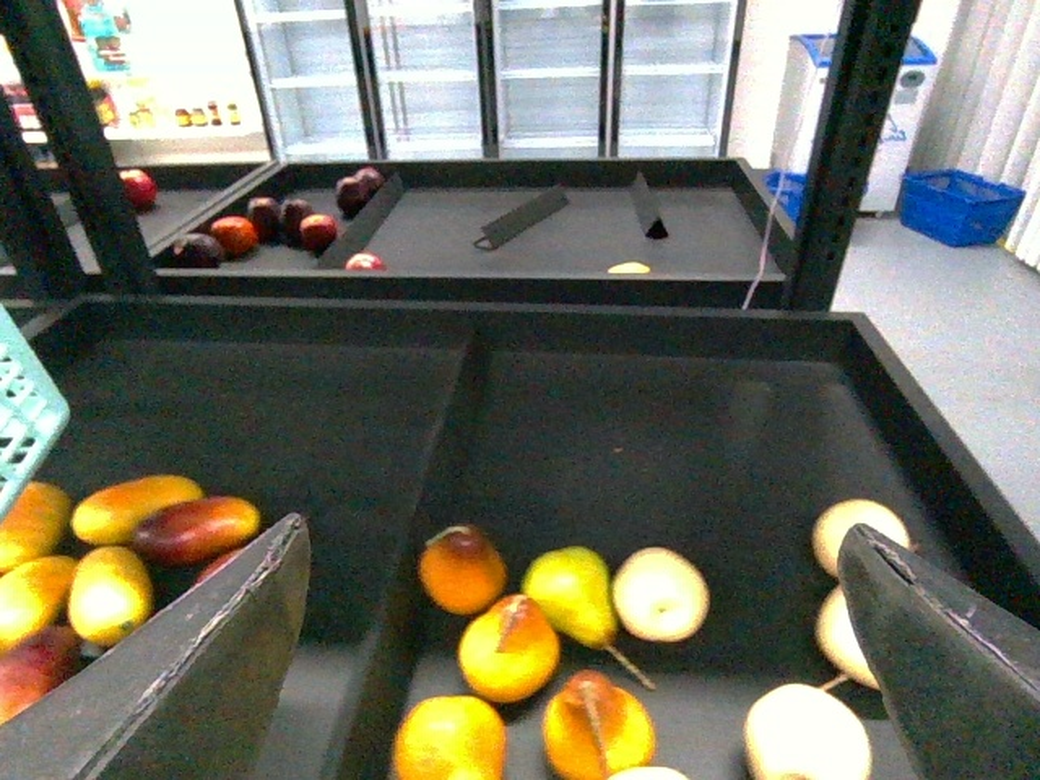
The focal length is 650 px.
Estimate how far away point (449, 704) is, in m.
0.465
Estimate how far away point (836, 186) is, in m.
0.858
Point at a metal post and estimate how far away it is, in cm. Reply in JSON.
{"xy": [875, 25], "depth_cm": 72.8}
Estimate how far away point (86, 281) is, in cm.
107.3
